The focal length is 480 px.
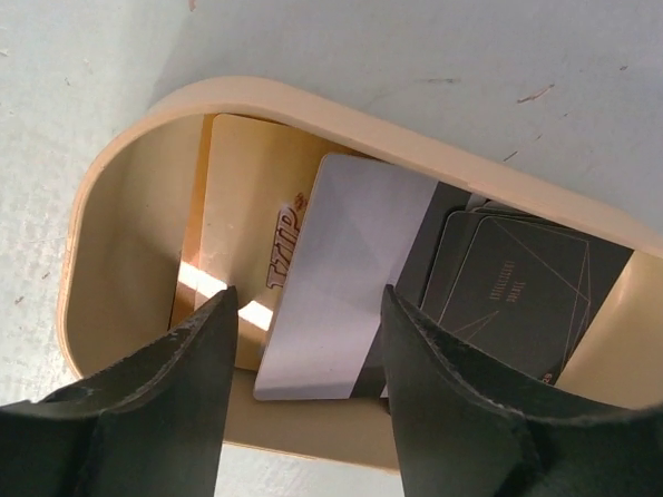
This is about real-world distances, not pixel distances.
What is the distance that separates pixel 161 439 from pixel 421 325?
0.064 m

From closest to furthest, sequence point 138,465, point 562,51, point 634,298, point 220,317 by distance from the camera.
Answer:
1. point 138,465
2. point 220,317
3. point 562,51
4. point 634,298

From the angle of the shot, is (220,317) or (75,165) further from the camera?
(75,165)

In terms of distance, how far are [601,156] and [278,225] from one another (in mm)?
109

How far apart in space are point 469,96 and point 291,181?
61mm

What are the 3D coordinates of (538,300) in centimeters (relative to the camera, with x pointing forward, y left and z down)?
(16.0, -6.8, 1.7)

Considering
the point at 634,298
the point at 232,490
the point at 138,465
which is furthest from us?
the point at 232,490

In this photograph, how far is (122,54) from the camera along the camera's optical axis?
0.128 meters

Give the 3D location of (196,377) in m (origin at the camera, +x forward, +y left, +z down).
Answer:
(0.091, 0.026, 0.025)

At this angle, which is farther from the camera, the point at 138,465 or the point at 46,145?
the point at 46,145

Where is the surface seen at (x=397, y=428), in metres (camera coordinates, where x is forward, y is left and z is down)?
(0.120, -0.016, 0.044)

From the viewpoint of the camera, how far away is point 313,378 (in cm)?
15.9

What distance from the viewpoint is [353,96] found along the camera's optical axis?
141 mm

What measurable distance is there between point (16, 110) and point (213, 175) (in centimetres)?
6.1

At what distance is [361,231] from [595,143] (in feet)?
0.278

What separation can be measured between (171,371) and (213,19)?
0.307ft

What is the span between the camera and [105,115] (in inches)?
5.33

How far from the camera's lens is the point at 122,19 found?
12.4 cm

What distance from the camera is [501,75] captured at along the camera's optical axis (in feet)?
0.468

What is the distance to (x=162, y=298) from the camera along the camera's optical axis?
0.151 meters

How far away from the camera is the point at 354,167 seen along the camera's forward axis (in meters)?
0.125

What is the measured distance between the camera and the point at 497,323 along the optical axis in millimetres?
164

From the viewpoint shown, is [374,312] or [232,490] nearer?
[374,312]
